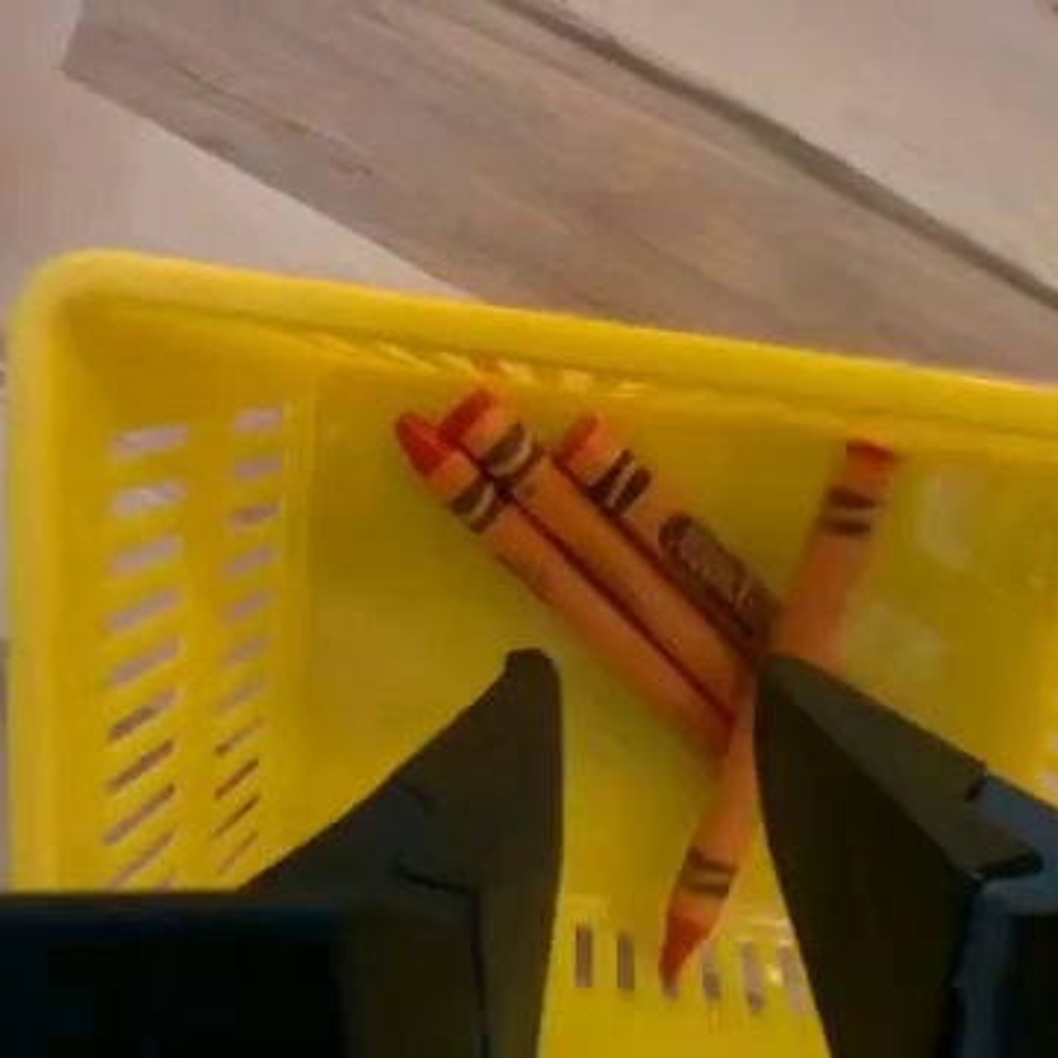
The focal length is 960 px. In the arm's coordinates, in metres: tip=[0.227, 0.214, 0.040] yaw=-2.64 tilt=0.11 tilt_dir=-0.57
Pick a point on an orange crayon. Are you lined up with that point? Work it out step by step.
Orange crayon: at (627, 489)
Where the gripper would land: (664, 581)
Gap right in the picture ≈ -0.006 m
Gap up in the picture ≈ 0.014 m
Picture right, in the arm's axes = (cos(yaw), sin(yaw)) = (cos(-2.64), sin(-2.64)) = (-0.877, -0.481)
Picture up, in the arm's axes = (-sin(yaw), cos(yaw)) = (0.481, -0.877)
Move = gap right · picture right + gap up · picture up = -0.006 · (-0.877, -0.481) + 0.014 · (0.481, -0.877) = (0.012, -0.009) m
New position = tip + move = (0.227, 0.214) + (0.012, -0.009) = (0.239, 0.205) m
Distance to move = √(0.012² + (-0.009)²) = 0.015 m
Lined up (within 0.02 m)? 0.015 < 0.02, so yes
